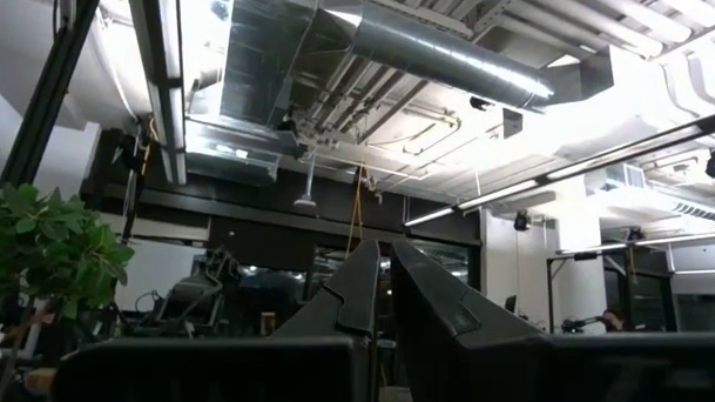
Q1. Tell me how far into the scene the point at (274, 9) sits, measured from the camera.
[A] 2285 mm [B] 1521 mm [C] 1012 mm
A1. A

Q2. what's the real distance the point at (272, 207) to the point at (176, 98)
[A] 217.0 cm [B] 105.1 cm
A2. A

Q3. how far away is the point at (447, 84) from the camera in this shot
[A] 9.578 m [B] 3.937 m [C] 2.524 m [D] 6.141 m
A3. C

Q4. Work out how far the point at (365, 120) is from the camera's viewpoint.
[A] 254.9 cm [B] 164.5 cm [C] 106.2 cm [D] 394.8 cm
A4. D

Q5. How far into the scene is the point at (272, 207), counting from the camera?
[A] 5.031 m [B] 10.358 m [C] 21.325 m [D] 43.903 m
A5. A

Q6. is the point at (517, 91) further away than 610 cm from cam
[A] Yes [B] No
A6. B

